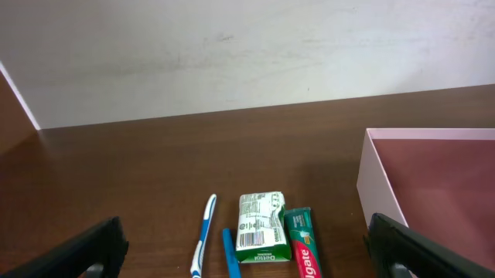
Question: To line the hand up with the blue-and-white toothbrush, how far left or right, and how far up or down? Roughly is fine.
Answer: Left 2 inches; down 6 inches.

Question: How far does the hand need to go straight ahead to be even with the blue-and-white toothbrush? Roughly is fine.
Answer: 4 inches.

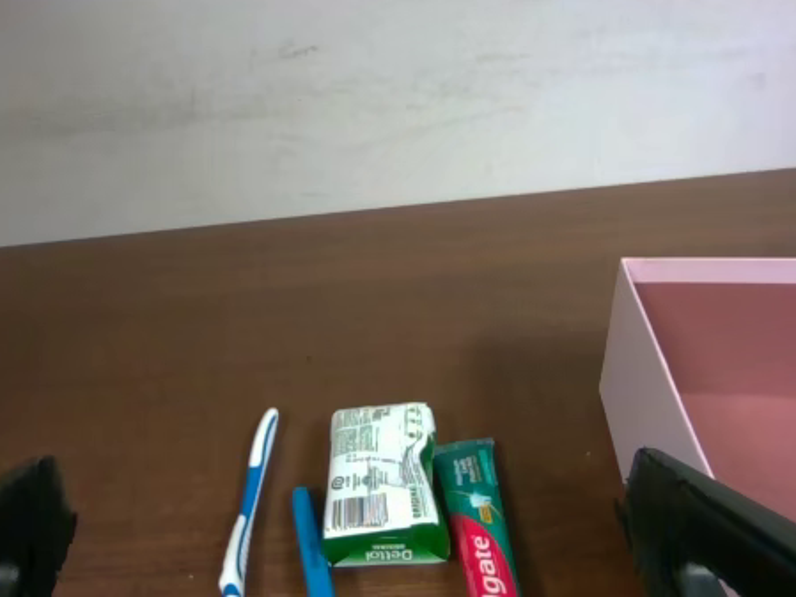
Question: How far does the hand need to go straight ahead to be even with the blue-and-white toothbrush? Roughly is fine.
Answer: 6 inches.

